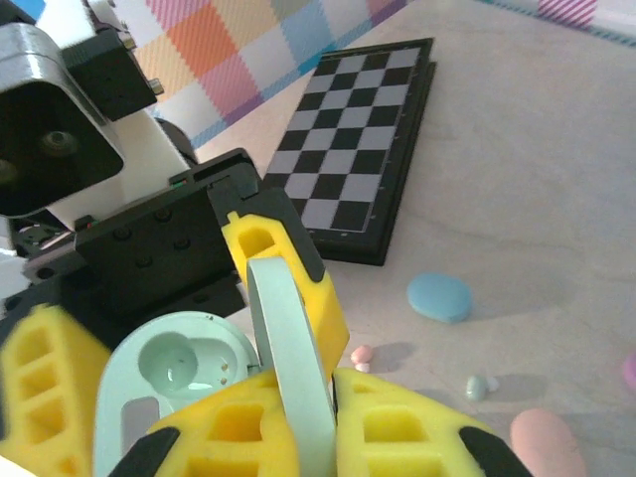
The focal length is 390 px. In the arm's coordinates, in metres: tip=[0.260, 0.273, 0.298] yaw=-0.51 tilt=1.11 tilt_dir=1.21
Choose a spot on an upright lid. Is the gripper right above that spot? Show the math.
Upright lid: at (290, 348)
Going straight down, the gripper lands at: (319, 387)
Gap right in the image ~ 0.003 m
Gap up in the image ~ -0.001 m
Image right, in the arm's axes = (cos(yaw), sin(yaw)) = (cos(-0.51), sin(-0.51)) = (0.873, -0.488)
Image up, in the arm's axes = (-sin(yaw), cos(yaw)) = (0.488, 0.873)
Move = gap right * image right + gap up * image up = 0.003 * (0.873, -0.488) + (-0.001) * (0.488, 0.873) = (0.002, -0.002) m
Target = tip + move = (0.260, 0.273) + (0.002, -0.002) = (0.262, 0.271) m
Length of the move = sqrt(0.002**2 + (-0.002)**2) = 0.003 m
Lined up (within 0.02 m)? 0.003 < 0.02, so yes
